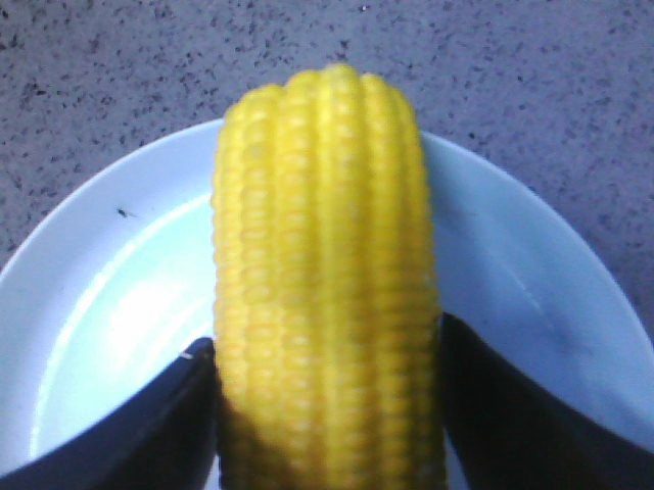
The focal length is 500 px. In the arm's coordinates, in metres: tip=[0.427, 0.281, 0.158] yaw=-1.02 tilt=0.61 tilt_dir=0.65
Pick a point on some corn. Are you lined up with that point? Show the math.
Corn: at (328, 310)
Going straight down, the gripper lands at: (336, 371)
Gap right in the image ~ 0.000 m
Gap up in the image ~ 0.012 m
Image right, in the arm's axes = (cos(yaw), sin(yaw)) = (cos(-1.02), sin(-1.02)) = (0.523, -0.852)
Image up, in the arm's axes = (-sin(yaw), cos(yaw)) = (0.852, 0.523)
Move = gap right * image right + gap up * image up = 0.000 * (0.523, -0.852) + 0.012 * (0.852, 0.523) = (0.010, 0.006) m
Target = tip + move = (0.427, 0.281) + (0.010, 0.006) = (0.437, 0.287) m
Length of the move = sqrt(0.010**2 + 0.006**2) = 0.012 m
Lined up (within 0.02 m)? 0.012 < 0.02, so yes
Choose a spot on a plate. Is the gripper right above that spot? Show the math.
Plate: at (107, 288)
Going straight down, the gripper lands at: (336, 371)
Gap right in the image ~ -0.067 m
Gap up in the image ~ 0.024 m
Image right, in the arm's axes = (cos(yaw), sin(yaw)) = (cos(-1.02), sin(-1.02)) = (0.523, -0.852)
Image up, in the arm's axes = (-sin(yaw), cos(yaw)) = (0.852, 0.523)
Move = gap right * image right + gap up * image up = -0.067 * (0.523, -0.852) + 0.024 * (0.852, 0.523) = (-0.015, 0.070) m
Target = tip + move = (0.427, 0.281) + (-0.015, 0.070) = (0.412, 0.351) m
Length of the move = sqrt((-0.015)**2 + 0.070**2) = 0.072 m
Lined up (within 0.02 m)? 0.072 >= 0.02, so no
